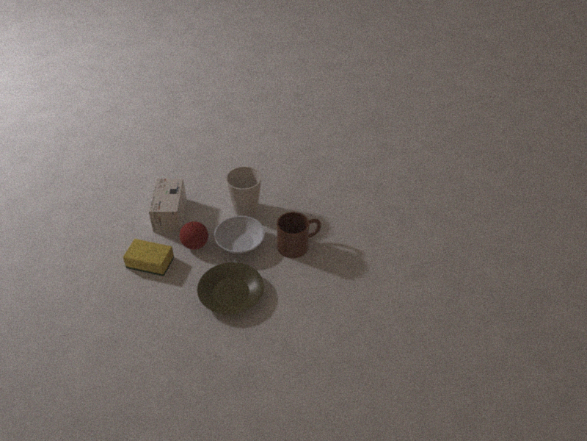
As far as I can tell, the bowl at 239,234 is 145 cm from the camera.
The point at 136,165 and the cup at 246,196 sit about 39 cm from each other.
The camera is separated from the point at 451,1 by 240 cm.
The distance from the camera to the sponge at 148,257 comes out to 135 cm.
The photo places the mug at 294,241 at a depth of 136 cm.
The point at 142,376 appears at a camera distance of 118 cm.
